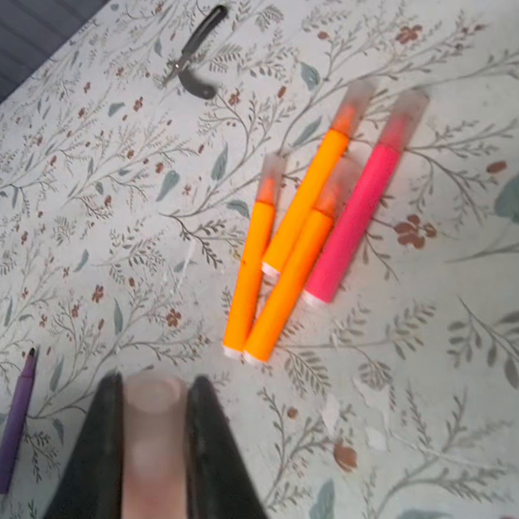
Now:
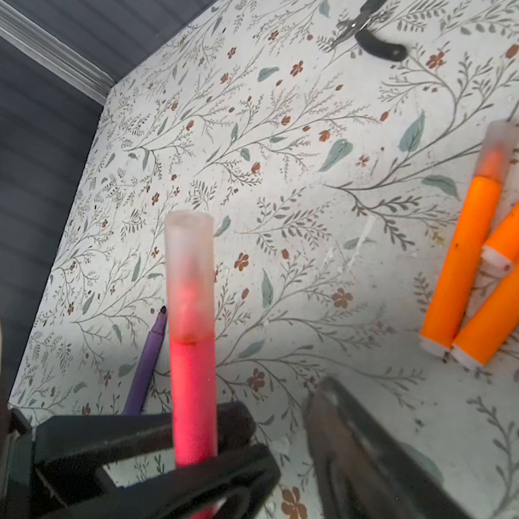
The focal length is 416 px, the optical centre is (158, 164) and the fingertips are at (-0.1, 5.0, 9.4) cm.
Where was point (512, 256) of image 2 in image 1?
[279, 267]
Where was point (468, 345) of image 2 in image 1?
[253, 347]
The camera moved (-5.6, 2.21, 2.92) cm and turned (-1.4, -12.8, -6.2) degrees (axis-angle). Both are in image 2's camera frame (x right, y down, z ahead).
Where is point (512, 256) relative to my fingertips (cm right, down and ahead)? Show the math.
In image 1: (279, 267)
Lens distortion: small
Without the rotation = (279, 267) rotated by (1.4, 12.8, 6.2) degrees = (374, 284)
Parallax in x = 374 - 512 = -138 px
Pixels from centre = 374 - 158 = 216 px
Depth = (focal length × move right - pixels from centre × move ahead) / parallax = (416 × (-5.6) - 216 × 2.92) / (-138) = (-2329.6 - 630.72) / (-138) = -2960.32 / (-138) = 21.5 cm
Right of the camera ≈ 18.4 cm
Down from the camera ≈ 4.4 cm
Offset = (right, down, depth) - fingertips = (18.4, 4.4, 21.5) - (-0.1, 5.0, 9.4) = (18.5, -0.6, 12.1) cm
Would the fingertips close on that exact spot? no
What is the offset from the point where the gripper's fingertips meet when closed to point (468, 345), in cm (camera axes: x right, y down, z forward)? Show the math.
In image 1: (253, 347)
Lens distortion: small
Without the rotation = (253, 347) rotated by (1.4, 12.8, 6.2) degrees = (334, 363)
Parallax in x = 334 - 468 = -134 px
Pixels from centre = 334 - 158 = 176 px
Depth = (focal length × move right - pixels from centre × move ahead) / parallax = (416 × (-5.6) - 176 × 2.92) / (-134) = (-2329.6 - 513.92) / (-134) = -2843.52 / (-134) = 21.2 cm
Right of the camera ≈ 15.9 cm
Down from the camera ≈ 8.7 cm
Offset = (right, down, depth) - fingertips = (15.9, 8.7, 21.2) - (-0.1, 5.0, 9.4) = (16.0, 3.7, 11.8) cm
Would the fingertips close on that exact spot? no
